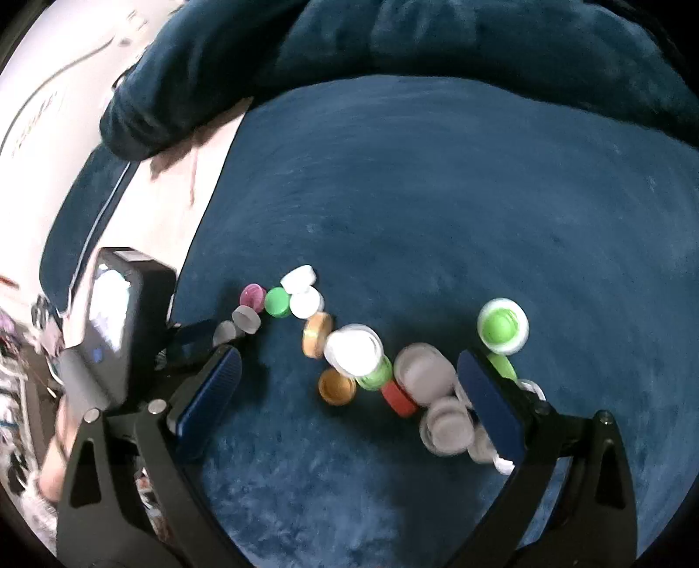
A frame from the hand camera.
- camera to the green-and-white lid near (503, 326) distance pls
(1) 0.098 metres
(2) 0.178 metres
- 2
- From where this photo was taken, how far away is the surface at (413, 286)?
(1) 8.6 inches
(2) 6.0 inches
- 1
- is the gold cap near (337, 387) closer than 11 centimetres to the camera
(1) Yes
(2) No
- 2
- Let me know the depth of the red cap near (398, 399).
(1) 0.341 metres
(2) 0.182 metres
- 2
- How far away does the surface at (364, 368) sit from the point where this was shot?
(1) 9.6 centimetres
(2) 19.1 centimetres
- 2
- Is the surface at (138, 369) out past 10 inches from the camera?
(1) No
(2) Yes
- 1
